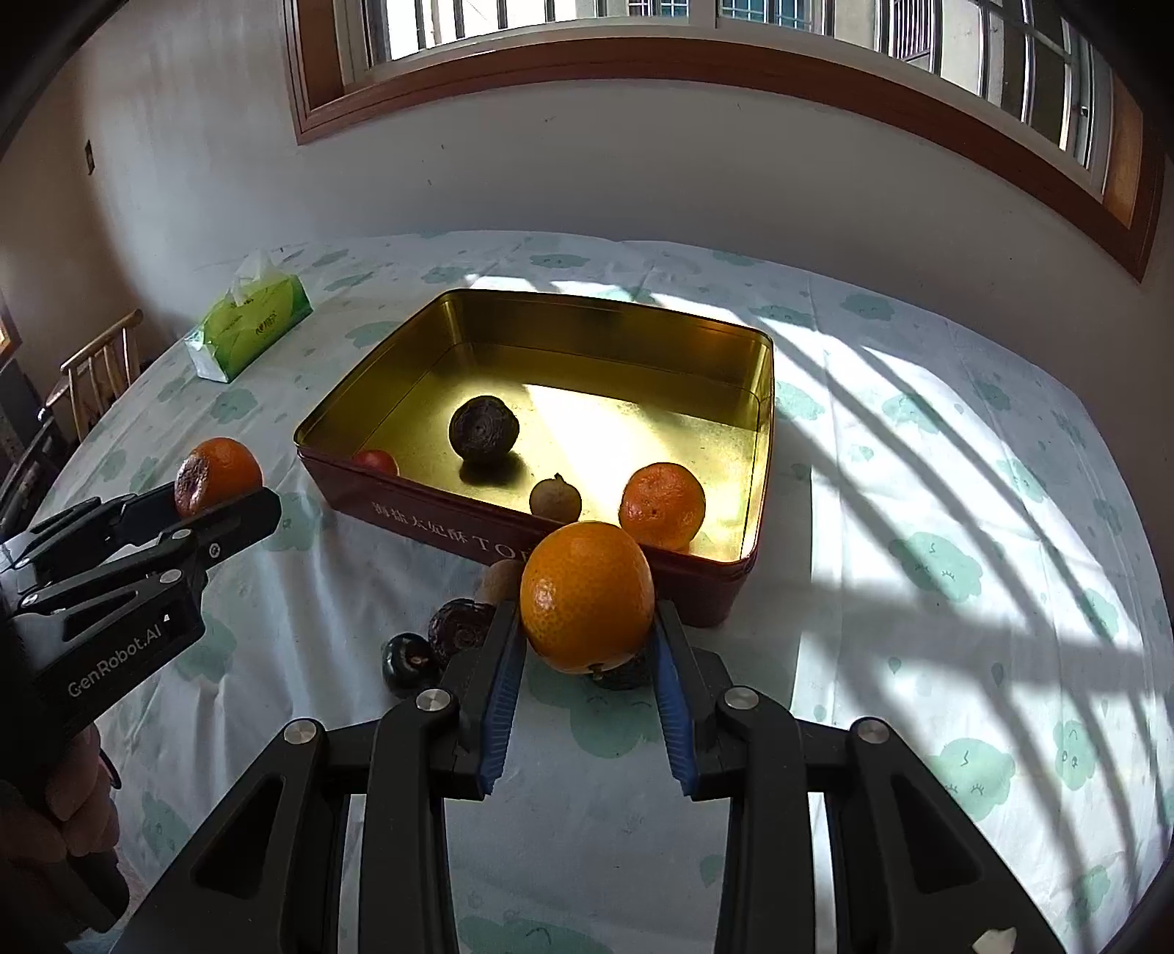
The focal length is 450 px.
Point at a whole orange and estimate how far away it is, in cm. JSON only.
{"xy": [588, 594], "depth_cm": 10.0}
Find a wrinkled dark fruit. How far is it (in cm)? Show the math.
Pixel: (483, 428)
Edge pixels: (459, 455), (507, 407)
Size in pixels = √((507 - 459)² + (455 - 407)²) = 68 px
Real size ≈ 3.7 cm
Depth = focal length · real size / size in pixels = 450 · 3.7 / 68 = 24.5 cm
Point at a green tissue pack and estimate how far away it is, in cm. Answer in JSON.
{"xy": [266, 299], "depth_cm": 35.8}
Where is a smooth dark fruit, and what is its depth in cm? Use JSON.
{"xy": [409, 667], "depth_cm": 15.9}
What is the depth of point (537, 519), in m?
0.17
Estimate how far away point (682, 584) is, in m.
0.17
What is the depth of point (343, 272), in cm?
49.3
